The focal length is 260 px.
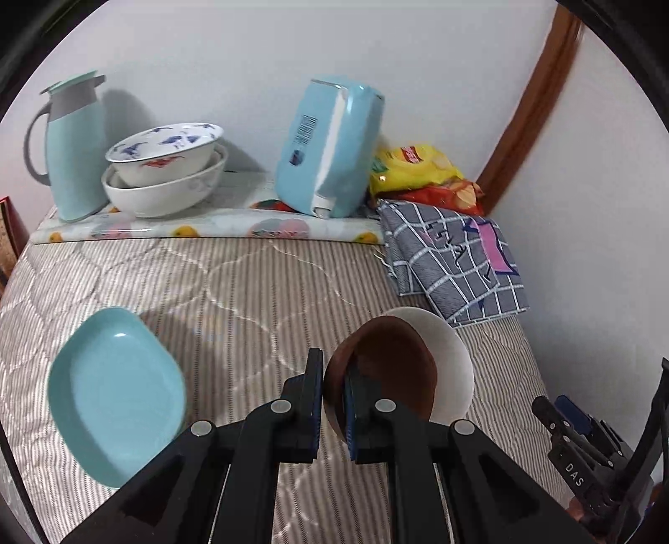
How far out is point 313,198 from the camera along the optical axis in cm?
33.9

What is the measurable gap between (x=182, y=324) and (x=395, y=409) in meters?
0.23

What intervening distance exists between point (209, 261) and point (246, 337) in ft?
0.36

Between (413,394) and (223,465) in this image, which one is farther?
(413,394)

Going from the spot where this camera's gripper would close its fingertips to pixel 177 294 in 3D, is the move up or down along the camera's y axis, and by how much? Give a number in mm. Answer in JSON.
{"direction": "up", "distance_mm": 31}

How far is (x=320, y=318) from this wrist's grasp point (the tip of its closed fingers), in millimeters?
150

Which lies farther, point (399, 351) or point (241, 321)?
point (241, 321)

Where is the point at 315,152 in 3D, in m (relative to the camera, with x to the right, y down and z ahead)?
(-0.019, -0.177, 0.296)

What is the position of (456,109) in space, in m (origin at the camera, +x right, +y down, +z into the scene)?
(0.261, -0.376, 0.385)

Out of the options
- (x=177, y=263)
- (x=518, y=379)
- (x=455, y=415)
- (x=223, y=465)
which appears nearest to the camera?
(x=223, y=465)

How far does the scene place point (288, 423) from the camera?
0.07m

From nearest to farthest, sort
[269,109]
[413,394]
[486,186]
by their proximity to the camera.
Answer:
[413,394], [269,109], [486,186]

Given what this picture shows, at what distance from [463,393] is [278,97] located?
1.601 feet

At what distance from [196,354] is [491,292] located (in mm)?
403

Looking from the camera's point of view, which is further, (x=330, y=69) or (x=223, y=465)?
(x=330, y=69)

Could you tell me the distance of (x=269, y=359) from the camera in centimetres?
23.7

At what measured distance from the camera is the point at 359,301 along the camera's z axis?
307mm

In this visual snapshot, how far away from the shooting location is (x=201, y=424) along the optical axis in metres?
0.07

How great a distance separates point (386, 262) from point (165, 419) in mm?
331

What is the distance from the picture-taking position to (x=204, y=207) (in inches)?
13.09

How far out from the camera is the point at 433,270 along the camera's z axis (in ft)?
0.95

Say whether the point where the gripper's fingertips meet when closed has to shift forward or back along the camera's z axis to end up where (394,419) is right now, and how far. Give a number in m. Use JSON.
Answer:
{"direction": "back", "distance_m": 0.059}

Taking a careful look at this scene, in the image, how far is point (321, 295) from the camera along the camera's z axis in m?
0.30

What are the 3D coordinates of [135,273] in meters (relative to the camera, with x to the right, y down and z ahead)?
(-0.236, -0.022, 0.246)

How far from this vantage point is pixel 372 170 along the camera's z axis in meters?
0.39

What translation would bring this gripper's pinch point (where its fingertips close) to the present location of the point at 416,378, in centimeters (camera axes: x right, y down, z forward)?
(4.8, 1.4, 0.2)

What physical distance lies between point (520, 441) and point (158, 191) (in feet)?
1.84
